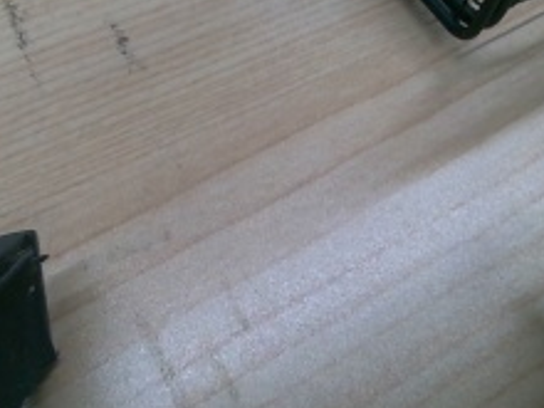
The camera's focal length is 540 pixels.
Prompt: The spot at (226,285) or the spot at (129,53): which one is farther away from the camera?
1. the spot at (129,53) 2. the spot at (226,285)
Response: 1

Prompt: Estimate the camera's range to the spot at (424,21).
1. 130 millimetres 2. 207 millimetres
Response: 1

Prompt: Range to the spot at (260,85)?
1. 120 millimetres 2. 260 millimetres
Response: 1

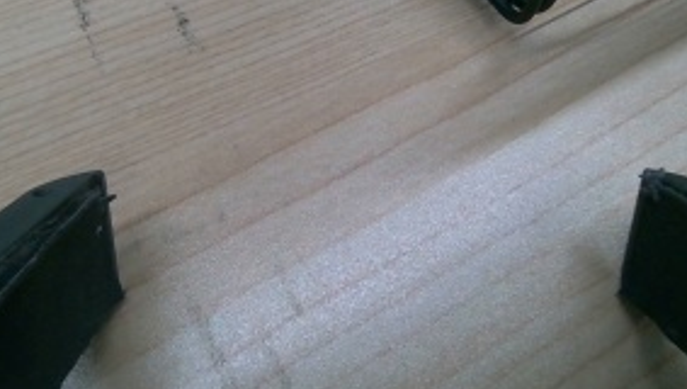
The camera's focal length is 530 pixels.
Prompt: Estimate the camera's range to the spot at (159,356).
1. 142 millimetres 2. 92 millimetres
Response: 2

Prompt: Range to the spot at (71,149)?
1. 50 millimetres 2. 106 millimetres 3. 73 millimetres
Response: 2

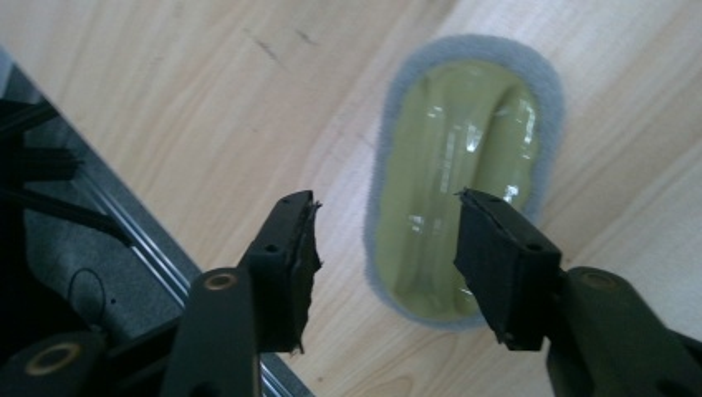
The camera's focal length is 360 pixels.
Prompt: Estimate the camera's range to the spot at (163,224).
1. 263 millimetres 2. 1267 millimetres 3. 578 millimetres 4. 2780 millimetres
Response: 1

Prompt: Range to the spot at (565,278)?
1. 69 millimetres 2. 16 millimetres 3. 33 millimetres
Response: 1

